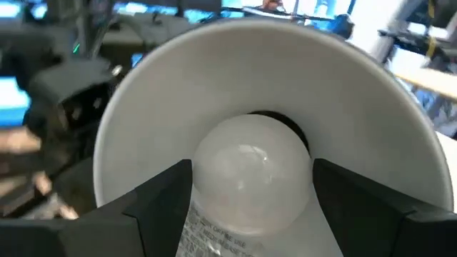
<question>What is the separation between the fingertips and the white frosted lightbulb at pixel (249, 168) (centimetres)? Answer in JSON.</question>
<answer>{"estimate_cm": 0.7}</answer>
